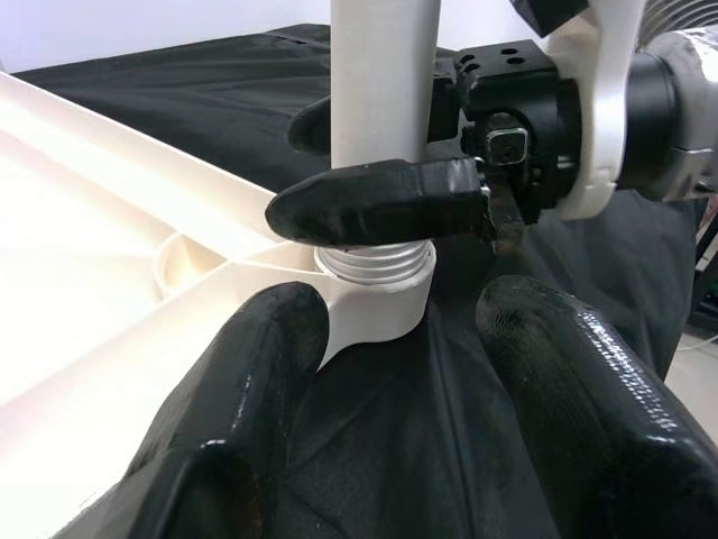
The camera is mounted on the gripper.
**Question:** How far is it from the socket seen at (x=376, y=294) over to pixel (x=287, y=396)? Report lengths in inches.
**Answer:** Best guess: 4.5 inches.

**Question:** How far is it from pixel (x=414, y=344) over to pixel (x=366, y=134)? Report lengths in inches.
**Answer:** Best guess: 3.9 inches.

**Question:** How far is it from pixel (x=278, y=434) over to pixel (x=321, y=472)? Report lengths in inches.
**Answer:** Best guess: 4.3 inches.

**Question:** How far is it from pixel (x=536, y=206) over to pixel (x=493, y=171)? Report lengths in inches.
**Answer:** Best guess: 0.9 inches.

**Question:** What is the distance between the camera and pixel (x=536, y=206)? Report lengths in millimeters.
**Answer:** Close to 154 millimeters.

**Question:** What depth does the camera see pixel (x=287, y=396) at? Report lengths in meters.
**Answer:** The depth is 0.073 meters.

